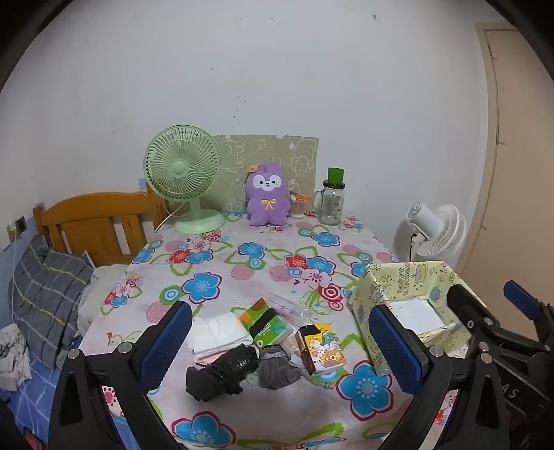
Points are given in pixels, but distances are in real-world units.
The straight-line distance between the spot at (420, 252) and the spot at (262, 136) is 0.781 m.
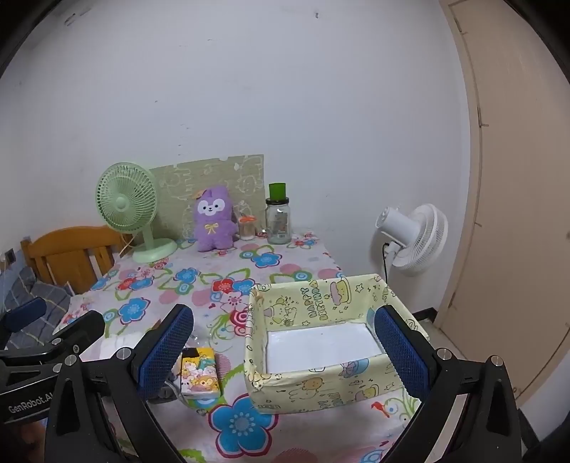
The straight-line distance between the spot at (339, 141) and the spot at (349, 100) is 0.176 m.
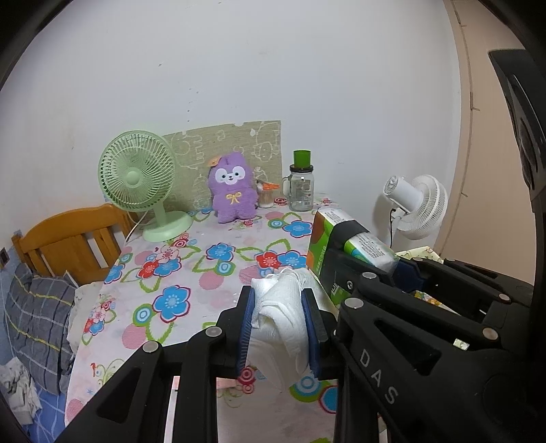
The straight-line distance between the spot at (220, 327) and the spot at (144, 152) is 0.474 m.
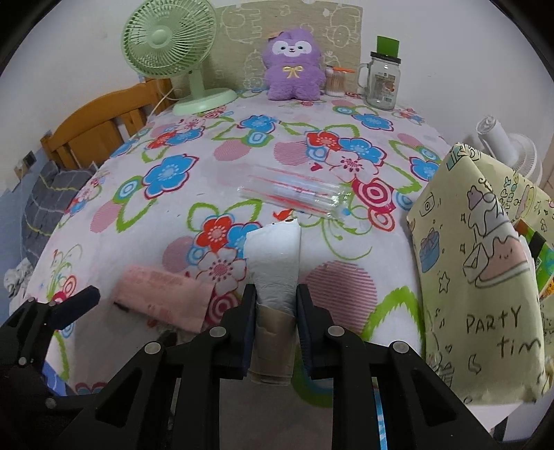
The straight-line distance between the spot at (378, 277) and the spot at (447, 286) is 0.058 m.
